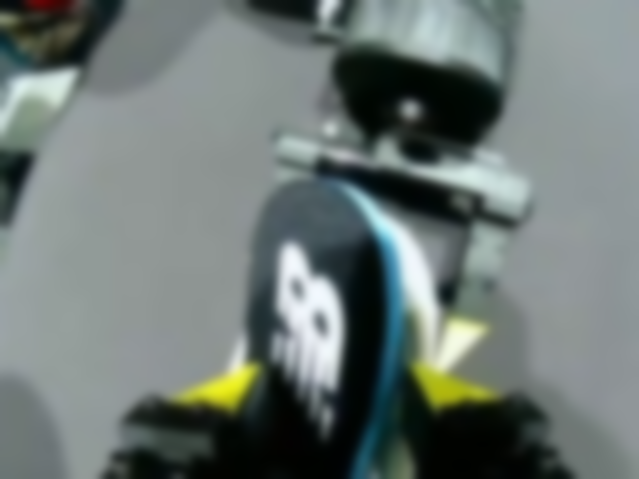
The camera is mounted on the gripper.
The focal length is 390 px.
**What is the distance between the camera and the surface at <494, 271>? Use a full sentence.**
The camera sees the surface at <494, 271> at a depth of 17.5 cm.

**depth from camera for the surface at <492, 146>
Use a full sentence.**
The z-distance from the camera to the surface at <492, 146> is 24.5 cm.

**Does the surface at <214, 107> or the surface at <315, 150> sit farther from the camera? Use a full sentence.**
Comparing how far the surface at <214, 107> and the surface at <315, 150> are from the camera, the farther is the surface at <214, 107>.

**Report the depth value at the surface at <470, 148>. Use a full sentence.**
From the lens, the surface at <470, 148> is about 16.8 cm away.

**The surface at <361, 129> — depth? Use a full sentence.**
Measured from the camera, the surface at <361, 129> is 18.3 cm away.

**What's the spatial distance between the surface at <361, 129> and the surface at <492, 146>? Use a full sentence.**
The surface at <361, 129> and the surface at <492, 146> sit about 11.7 cm from each other.

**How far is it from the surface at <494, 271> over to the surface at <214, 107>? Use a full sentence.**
The straight-line distance between the surface at <494, 271> and the surface at <214, 107> is 23.7 cm.

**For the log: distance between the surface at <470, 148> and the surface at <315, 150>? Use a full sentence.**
Measured in 3D, the distance from the surface at <470, 148> to the surface at <315, 150> is 7.5 cm.

